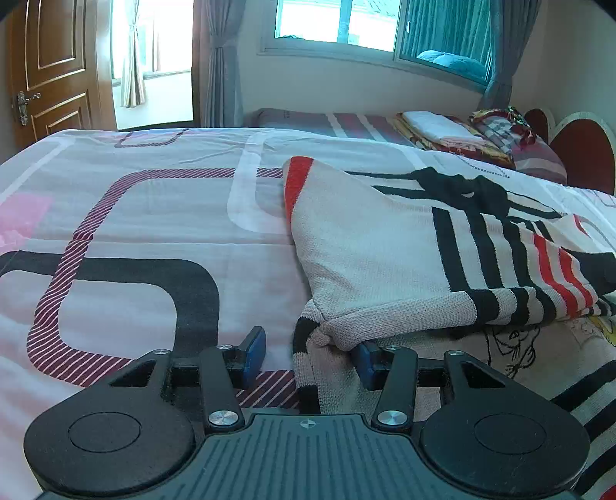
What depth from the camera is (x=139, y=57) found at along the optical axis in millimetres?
2149

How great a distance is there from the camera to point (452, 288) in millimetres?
175

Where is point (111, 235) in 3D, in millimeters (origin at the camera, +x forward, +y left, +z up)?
(204, 167, 28)

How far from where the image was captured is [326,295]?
0.15m

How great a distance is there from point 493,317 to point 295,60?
5.926 ft

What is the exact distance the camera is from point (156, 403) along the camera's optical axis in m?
0.06

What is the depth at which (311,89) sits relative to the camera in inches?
60.40

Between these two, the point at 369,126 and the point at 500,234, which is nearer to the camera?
the point at 500,234

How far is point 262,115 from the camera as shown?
1.47m

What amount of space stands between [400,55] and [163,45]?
8.375ft

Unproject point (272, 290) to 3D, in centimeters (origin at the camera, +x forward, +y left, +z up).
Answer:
(18.2, 2.3, -1.4)

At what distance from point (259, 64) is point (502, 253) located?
174.5 centimetres

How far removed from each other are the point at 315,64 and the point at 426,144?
849 millimetres

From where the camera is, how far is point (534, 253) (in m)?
0.21

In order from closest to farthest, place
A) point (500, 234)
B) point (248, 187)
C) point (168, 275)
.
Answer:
point (168, 275) < point (500, 234) < point (248, 187)

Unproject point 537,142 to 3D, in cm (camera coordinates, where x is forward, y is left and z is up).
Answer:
(113.7, -130.8, 71.8)

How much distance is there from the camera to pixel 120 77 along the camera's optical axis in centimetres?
225.0

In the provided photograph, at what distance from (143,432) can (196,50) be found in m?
1.86

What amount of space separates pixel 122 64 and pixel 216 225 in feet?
11.82

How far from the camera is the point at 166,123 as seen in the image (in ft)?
8.39

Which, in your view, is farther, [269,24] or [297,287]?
[269,24]

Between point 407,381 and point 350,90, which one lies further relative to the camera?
point 350,90

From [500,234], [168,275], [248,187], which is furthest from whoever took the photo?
[248,187]
